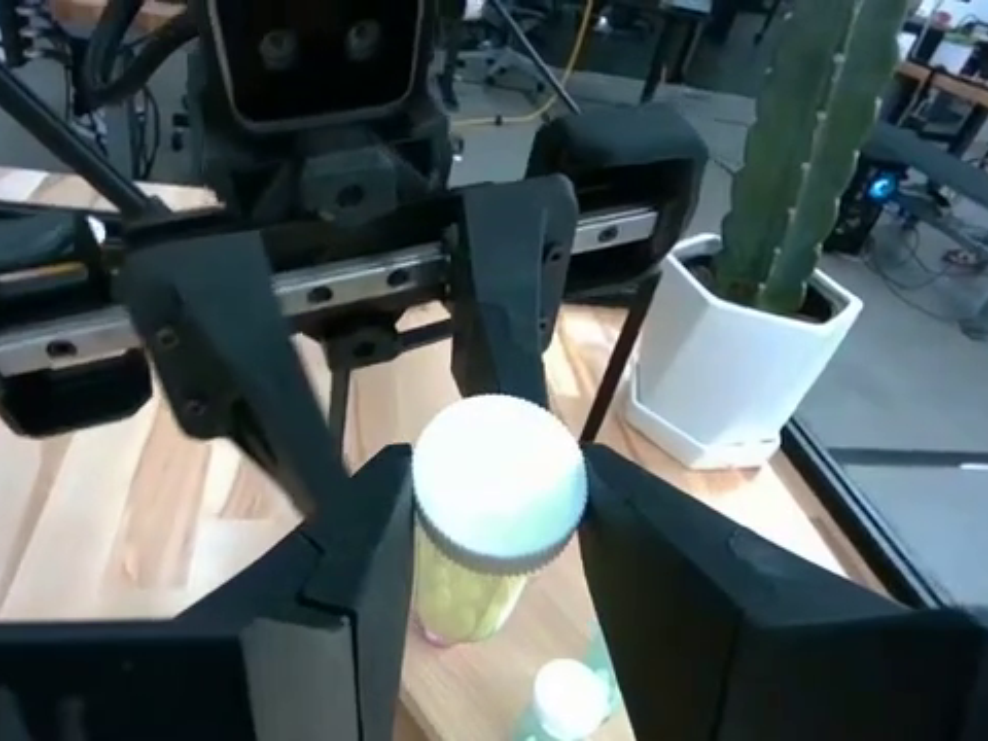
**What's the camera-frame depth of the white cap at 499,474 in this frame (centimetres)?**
9.4

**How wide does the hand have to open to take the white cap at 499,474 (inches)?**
1.0

